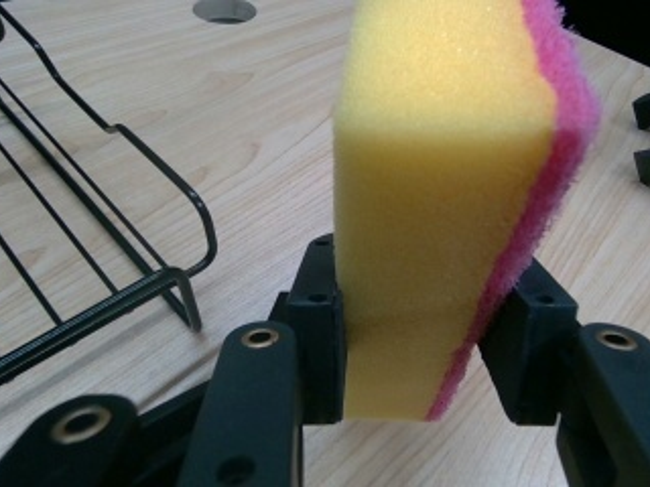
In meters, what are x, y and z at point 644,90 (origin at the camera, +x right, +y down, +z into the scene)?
(0.266, -0.128, 0.340)

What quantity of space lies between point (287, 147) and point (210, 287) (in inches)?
3.98

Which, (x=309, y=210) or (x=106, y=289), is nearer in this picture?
(x=106, y=289)

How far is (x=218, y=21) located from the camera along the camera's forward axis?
35.0 cm

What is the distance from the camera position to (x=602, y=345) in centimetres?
6.4

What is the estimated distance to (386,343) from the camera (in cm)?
8.2

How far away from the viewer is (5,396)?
0.163m

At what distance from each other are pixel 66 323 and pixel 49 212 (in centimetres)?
10.6

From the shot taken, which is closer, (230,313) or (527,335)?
(527,335)

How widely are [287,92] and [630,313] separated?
0.779 feet

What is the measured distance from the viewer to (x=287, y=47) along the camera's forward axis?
33.1cm

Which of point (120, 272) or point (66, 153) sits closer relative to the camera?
point (120, 272)

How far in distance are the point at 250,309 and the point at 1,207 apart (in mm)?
128

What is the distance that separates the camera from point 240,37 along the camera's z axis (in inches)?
13.21

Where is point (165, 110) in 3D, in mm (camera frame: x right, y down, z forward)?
(-94, -79, 271)

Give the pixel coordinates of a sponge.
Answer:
(445,191)

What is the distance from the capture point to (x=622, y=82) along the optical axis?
1.136ft

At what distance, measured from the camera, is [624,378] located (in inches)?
2.22
